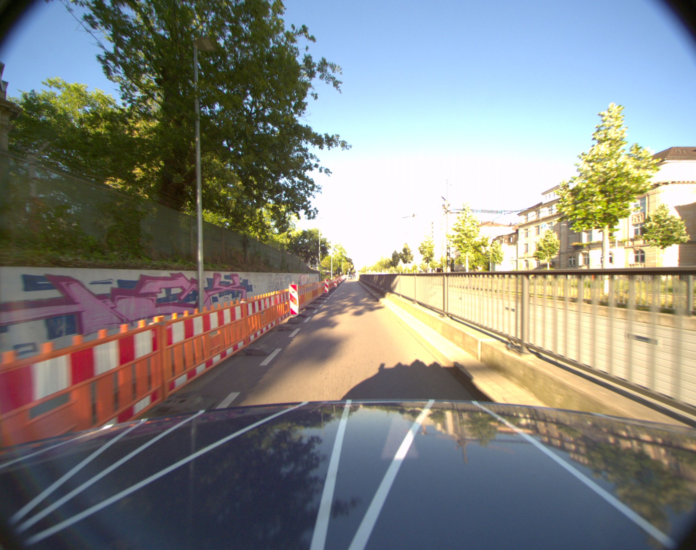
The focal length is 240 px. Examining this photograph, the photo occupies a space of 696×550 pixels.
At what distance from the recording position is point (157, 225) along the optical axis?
8.32m

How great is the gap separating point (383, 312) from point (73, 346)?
28.9 ft

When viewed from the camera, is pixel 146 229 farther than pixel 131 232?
Yes

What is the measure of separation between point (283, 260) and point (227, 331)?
770 inches

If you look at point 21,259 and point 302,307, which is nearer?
point 21,259

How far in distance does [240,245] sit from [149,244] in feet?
21.6

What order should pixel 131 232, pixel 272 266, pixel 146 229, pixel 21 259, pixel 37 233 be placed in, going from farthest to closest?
pixel 272 266 > pixel 146 229 > pixel 131 232 > pixel 37 233 > pixel 21 259

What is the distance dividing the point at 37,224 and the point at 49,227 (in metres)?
0.17

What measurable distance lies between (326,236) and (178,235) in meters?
66.3

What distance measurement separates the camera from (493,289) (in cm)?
348

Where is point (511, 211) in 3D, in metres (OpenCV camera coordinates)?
(14.64, -5.96, 22.01)

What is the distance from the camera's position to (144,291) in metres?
5.79

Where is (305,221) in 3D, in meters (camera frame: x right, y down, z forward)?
(-2.05, -2.63, 11.37)

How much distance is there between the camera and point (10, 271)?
3.66 meters

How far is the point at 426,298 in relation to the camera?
659 cm

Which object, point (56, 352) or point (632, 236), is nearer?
point (56, 352)

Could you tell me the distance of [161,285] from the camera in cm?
632

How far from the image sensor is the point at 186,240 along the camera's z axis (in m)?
9.76

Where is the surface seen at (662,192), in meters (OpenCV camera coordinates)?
(42.28, -11.49, 33.02)

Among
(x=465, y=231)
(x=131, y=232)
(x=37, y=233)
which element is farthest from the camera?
(x=465, y=231)

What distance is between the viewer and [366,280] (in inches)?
1275

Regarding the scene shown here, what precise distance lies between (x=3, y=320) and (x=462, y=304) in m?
7.02

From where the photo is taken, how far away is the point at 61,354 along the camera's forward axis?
162 inches
